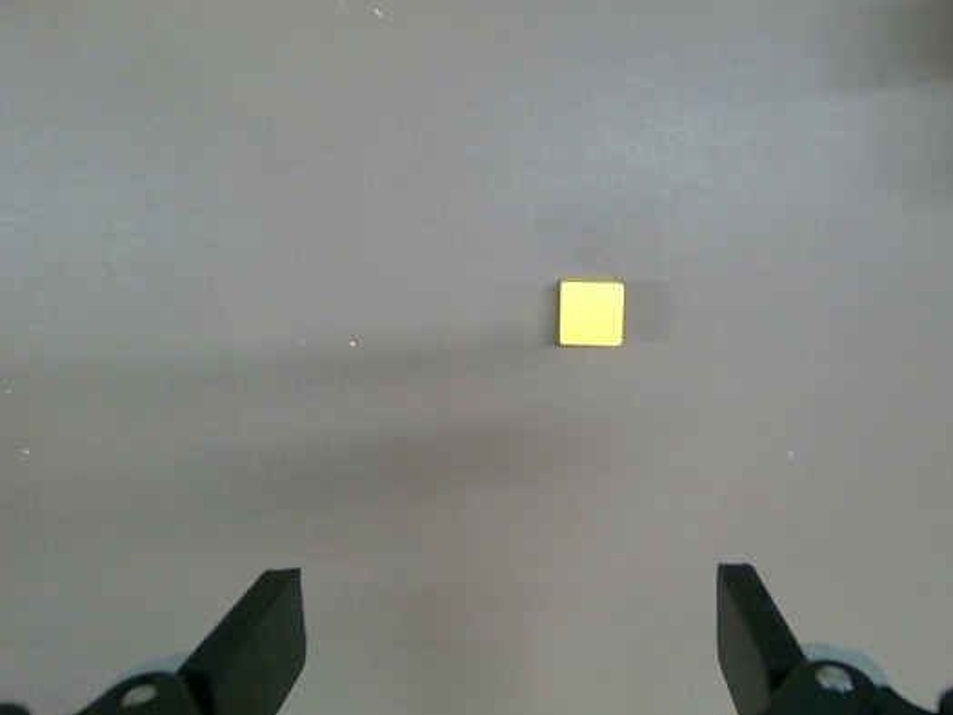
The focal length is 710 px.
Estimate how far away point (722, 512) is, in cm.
62.6
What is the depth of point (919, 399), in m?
0.610
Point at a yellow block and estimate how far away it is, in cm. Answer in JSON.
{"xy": [591, 306], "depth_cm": 55.5}
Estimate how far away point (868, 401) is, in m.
0.611
